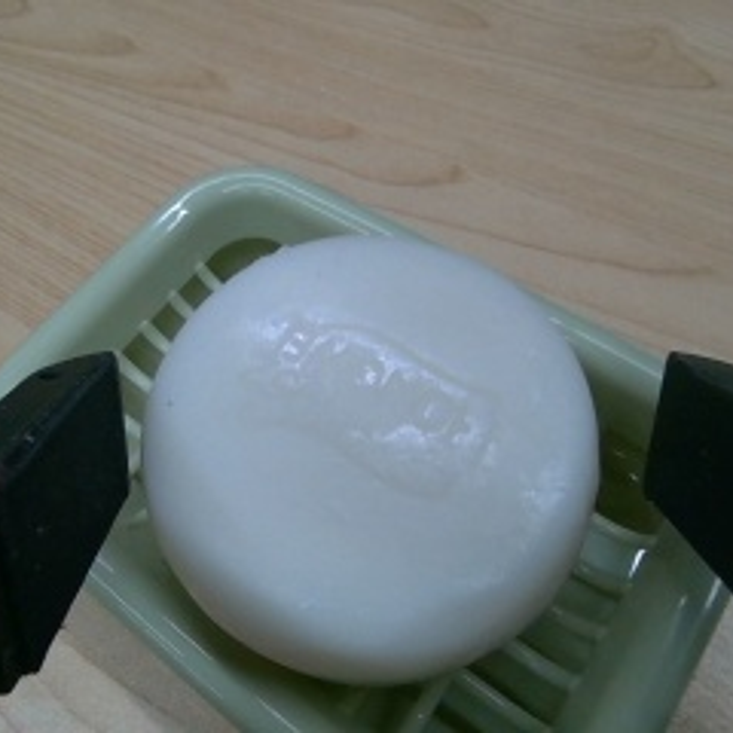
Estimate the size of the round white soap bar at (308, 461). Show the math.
True span ≈ 6.1 cm
Edge pixels: (145, 461), (597, 461)
Span in pixels = 597 − 145 = 452 px
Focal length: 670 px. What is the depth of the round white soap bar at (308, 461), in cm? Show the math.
Distance from the camera = focal length × true span / span in pixels = 670 × 6.1 / 452 = 9.0 cm
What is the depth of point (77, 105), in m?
0.20
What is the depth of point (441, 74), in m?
0.19
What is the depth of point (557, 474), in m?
0.09
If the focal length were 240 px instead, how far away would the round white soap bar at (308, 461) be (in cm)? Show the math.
Distance from the camera = focal length × true span / span in pixels = 240 × 6.1 / 452 = 3.2 cm
